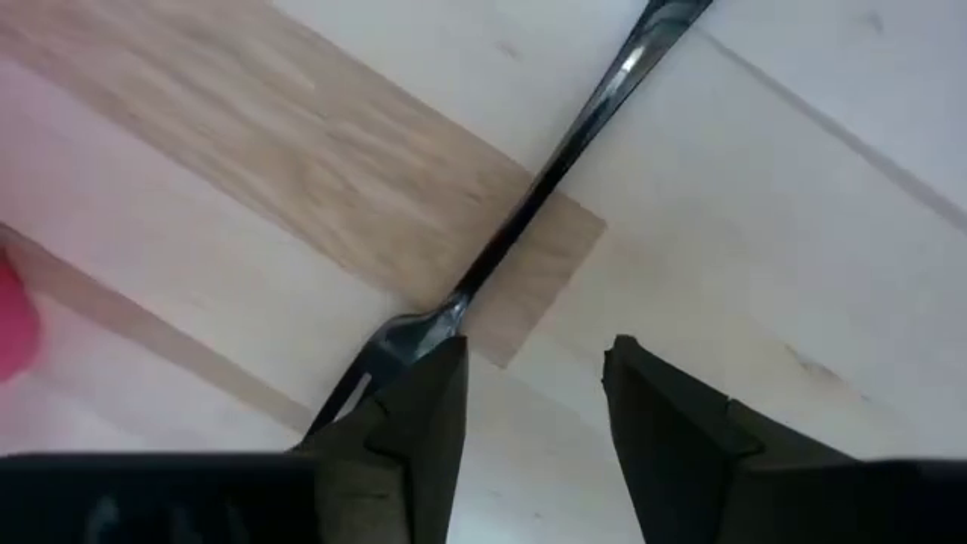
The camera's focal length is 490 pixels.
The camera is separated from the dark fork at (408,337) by 12.6 cm.
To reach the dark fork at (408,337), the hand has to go left.
